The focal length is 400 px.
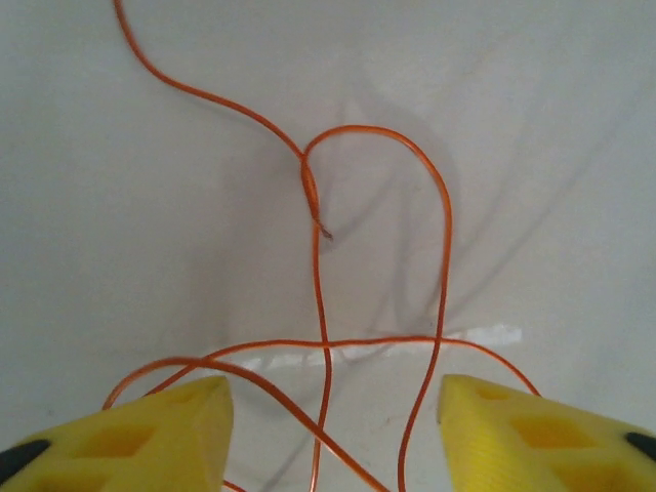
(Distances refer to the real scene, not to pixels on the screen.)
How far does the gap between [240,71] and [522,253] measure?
11.2 cm

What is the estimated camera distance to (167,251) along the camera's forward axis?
0.126m

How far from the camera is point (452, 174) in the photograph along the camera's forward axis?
0.441ft

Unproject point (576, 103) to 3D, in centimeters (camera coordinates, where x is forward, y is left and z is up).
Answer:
(13.7, -8.5, 4.9)

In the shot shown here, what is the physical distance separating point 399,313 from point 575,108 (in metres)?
0.093

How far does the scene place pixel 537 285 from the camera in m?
0.145

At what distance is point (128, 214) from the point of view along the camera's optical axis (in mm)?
122

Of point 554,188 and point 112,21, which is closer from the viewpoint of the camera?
point 112,21

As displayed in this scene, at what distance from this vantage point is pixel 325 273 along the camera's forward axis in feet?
0.438

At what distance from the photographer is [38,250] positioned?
4.74 inches

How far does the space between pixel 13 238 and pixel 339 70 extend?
11.1cm

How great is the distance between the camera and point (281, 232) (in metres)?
0.130

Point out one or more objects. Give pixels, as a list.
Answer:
- loose red cable (313, 195)

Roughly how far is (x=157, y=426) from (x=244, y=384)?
0.214ft

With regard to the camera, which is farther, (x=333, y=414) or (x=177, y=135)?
(x=333, y=414)

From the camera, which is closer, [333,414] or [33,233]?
[33,233]

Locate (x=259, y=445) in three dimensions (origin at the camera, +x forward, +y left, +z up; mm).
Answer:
(140, 24, -70)

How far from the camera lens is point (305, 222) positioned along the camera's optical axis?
13.0 centimetres
